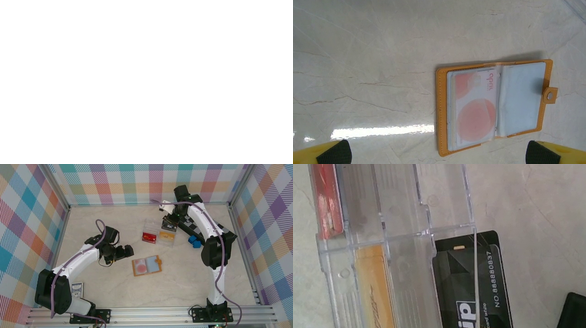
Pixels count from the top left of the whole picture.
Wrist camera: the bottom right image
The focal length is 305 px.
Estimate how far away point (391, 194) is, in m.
0.241
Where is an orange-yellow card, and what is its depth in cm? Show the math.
Location: (376, 302)
Edge pixels: (362, 309), (391, 304)
Apparent span = sqrt((391 - 362)^2 + (309 - 304)^2) = 29 px
Physical span ≈ 2.2 cm
Depth = focal length * physical span / apparent span = 305 * 2.2 / 29 = 23.1 cm
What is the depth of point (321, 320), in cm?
22.9
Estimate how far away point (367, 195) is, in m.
0.238
